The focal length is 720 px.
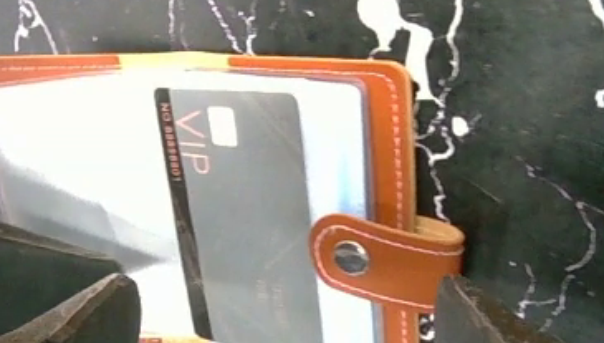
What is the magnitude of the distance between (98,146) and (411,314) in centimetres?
11.7

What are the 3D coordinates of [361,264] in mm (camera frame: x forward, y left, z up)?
(182, -15, -24)

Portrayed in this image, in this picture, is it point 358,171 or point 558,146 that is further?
point 358,171

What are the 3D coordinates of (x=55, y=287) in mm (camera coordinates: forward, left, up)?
(211, 73, -34)

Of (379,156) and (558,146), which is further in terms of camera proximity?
(379,156)

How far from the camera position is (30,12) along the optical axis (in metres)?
0.268

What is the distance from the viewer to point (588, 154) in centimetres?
16.1

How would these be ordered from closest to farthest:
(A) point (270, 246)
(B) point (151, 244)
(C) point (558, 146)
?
1. (C) point (558, 146)
2. (A) point (270, 246)
3. (B) point (151, 244)

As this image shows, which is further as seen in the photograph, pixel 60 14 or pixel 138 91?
pixel 60 14

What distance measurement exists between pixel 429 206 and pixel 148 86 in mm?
93

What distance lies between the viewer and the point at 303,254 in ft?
0.668

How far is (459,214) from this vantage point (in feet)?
0.608

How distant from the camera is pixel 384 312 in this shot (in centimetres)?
20.1

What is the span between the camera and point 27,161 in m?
0.266

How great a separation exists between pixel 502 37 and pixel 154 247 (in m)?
0.134

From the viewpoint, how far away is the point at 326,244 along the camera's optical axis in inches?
7.27

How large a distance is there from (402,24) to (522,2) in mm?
31

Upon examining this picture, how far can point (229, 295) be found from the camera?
0.228 metres

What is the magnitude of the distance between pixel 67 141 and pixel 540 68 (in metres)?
0.161

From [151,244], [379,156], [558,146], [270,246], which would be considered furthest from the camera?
[151,244]

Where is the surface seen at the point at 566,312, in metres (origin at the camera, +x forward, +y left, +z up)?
(0.175, -0.066, -0.035)

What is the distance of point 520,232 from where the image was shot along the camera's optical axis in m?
0.176
